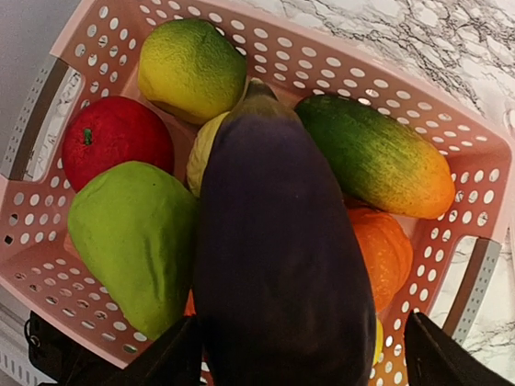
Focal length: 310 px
- to point at the eggplant seen at <285, 303> how must the gripper move in left right and up down
- left by 0.5 cm, up by 2.2 cm
